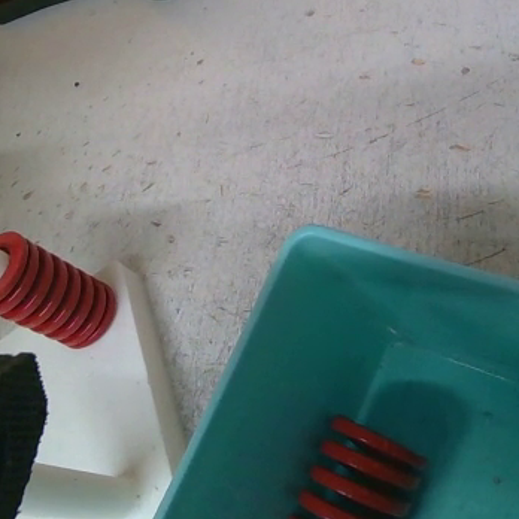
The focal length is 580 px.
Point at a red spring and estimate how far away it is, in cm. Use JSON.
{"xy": [54, 299], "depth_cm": 21.9}
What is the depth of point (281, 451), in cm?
15.8
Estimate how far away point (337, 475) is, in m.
0.16
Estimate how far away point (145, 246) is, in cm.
27.6
